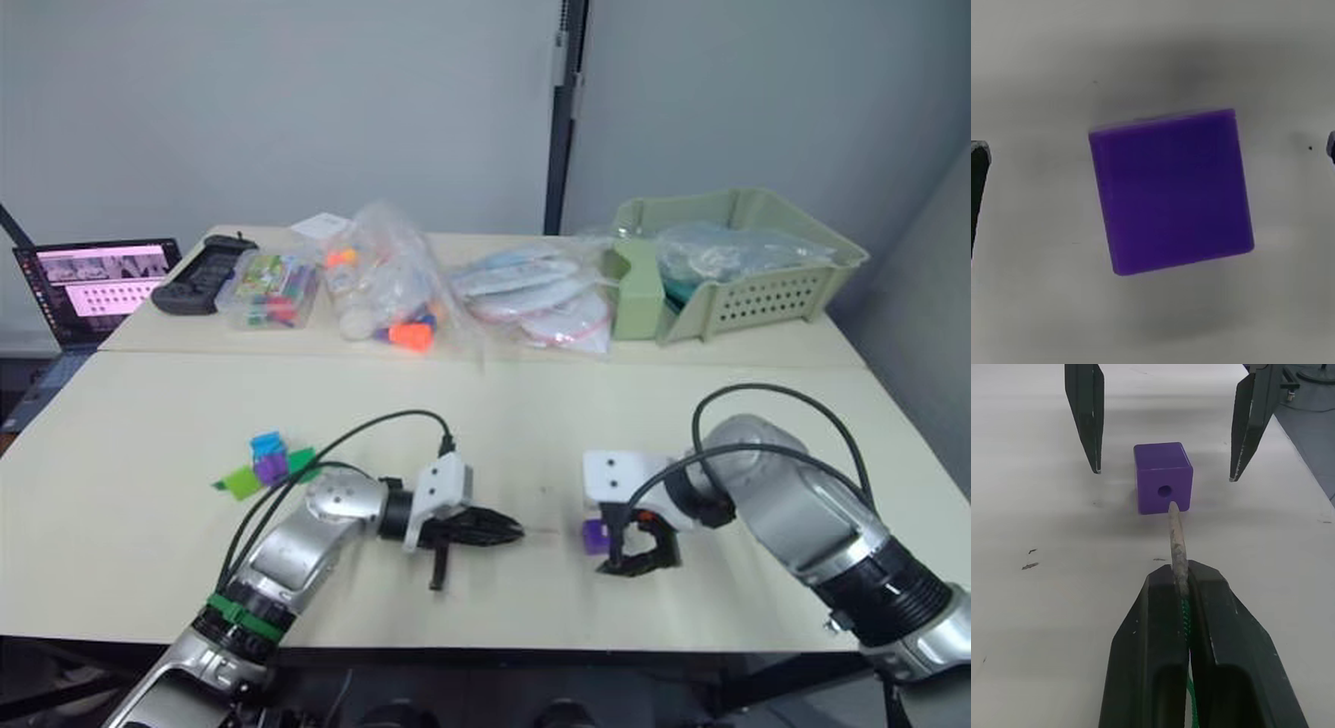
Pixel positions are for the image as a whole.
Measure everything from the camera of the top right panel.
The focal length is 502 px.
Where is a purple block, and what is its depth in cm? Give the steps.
Position in the image: (1173, 191)
Edges: (1161, 118), (1186, 263)
Span in pixels = √((1186 - 1161)² + (263 - 118)²) = 147 px
True span ≈ 2.9 cm
Depth = focal length × true span / span in pixels = 502 × 2.9 / 147 = 9.9 cm
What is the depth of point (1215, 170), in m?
0.10
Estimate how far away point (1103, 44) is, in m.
0.12
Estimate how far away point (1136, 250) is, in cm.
9.9
